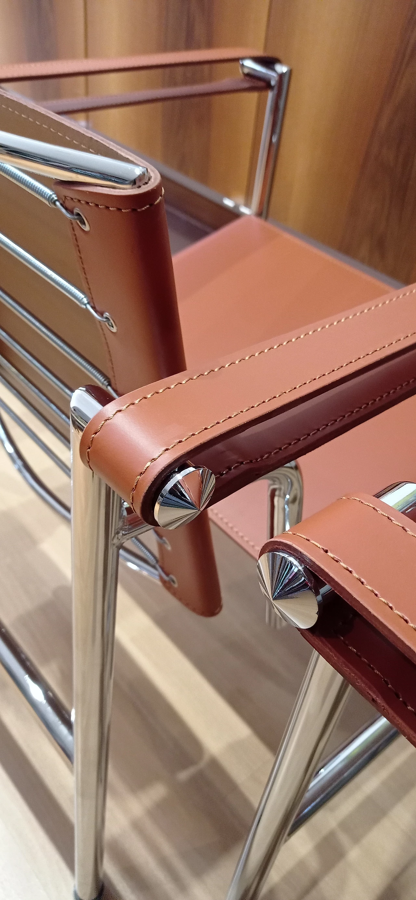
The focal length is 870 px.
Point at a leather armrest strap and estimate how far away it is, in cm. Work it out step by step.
Pixel: (154, 95)
Edge pixels: (42, 106), (267, 84)
Apparent span = sqrt((267 - 42)^2 + (106 - 84)^2) = 226 px
Actual span ≈ 18.9 cm
Depth = focal length * actual span / apparent span = 870 * 18.9 / 226 = 72.8 cm
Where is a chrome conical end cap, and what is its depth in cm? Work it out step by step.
Pixel: (287, 589)
Edge pixels: (266, 553), (311, 627)
Apparent span = sqrt((311 - 266)^2 + (627 - 553)^2) = 87 px
Actual span ≈ 3.5 cm
Depth = focal length * actual span / apparent span = 870 * 3.5 / 87 = 35.0 cm
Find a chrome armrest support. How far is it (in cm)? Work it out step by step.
Pixel: (268, 126)
Edge pixels: (263, 218), (270, 57)
Apparent span = sqrt((270 - 263)^2 + (218 - 57)^2) = 161 px
Actual span ≈ 14.5 cm
Depth = focal length * actual span / apparent span = 870 * 14.5 / 161 = 78.4 cm
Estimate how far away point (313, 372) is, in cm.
41.0
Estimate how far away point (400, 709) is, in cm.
34.0
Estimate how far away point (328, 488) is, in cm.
62.4
